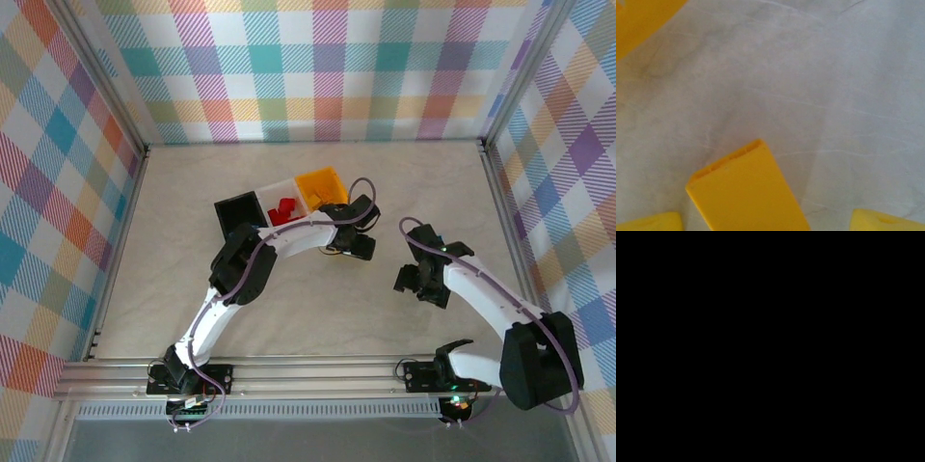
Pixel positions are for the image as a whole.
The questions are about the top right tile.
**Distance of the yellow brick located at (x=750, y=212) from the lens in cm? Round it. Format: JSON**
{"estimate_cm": 8}

